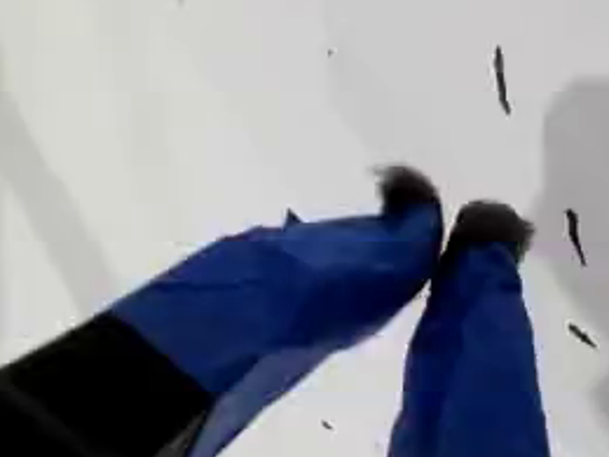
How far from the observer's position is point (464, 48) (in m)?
0.199

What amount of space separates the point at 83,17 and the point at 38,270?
85 mm

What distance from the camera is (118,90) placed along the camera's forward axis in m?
0.300

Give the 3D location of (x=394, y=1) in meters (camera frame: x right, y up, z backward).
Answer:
(0.017, 0.041, -0.212)

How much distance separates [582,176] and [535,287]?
0.022 m

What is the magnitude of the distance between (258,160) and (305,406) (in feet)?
0.180

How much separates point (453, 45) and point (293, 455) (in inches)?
4.11

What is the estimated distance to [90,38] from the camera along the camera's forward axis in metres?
0.309

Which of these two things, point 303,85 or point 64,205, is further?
point 64,205

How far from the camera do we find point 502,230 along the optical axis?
0.642ft

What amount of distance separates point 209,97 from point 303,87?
3.6 centimetres

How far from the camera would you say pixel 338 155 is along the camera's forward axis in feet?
0.758

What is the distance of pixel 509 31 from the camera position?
7.48 inches

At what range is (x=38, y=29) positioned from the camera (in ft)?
1.091

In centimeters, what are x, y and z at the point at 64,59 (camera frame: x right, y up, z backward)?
(-6.4, 4.5, -32.2)

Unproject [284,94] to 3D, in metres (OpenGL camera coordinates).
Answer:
(-0.004, 0.028, -0.243)

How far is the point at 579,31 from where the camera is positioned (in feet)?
0.585

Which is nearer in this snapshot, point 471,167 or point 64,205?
point 471,167

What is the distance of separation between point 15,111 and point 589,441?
0.732 feet

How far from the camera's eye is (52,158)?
13.28 inches
